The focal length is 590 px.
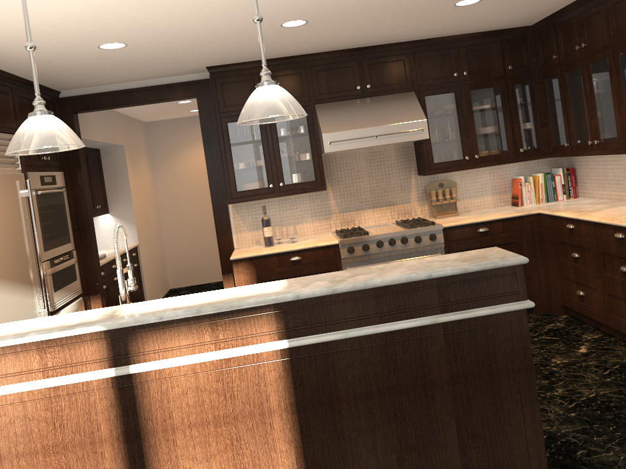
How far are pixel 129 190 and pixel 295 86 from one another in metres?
3.22

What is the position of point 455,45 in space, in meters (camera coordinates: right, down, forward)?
(1.32, -1.75, 5.30)

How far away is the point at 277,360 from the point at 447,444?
787 millimetres

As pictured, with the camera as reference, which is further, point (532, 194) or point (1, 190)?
point (532, 194)

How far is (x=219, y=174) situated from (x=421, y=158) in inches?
75.4

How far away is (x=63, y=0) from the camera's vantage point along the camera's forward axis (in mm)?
2903

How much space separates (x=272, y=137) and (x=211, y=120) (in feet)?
2.19

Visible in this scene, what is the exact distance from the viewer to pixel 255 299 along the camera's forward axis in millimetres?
2373

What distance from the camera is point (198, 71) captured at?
5.34 m

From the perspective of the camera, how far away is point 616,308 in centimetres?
430

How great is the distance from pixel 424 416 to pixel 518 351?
0.47 metres

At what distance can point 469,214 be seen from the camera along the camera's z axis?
18.4 feet

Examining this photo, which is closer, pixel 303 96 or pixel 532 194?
pixel 303 96

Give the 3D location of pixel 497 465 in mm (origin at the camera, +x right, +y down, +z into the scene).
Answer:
(763, 948, 2534)

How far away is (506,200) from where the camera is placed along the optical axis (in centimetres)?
580

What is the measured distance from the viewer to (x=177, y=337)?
2.39m

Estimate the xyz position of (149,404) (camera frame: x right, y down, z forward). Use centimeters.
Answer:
(-64, 67, 241)

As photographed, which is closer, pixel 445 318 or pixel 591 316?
pixel 445 318

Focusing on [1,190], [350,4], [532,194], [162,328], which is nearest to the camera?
[162,328]

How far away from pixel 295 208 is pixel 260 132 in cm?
83

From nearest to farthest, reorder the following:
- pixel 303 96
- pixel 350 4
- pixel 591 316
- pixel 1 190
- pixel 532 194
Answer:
pixel 350 4, pixel 1 190, pixel 591 316, pixel 303 96, pixel 532 194

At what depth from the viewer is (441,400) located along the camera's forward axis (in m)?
2.49

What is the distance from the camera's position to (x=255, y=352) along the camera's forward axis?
7.84ft
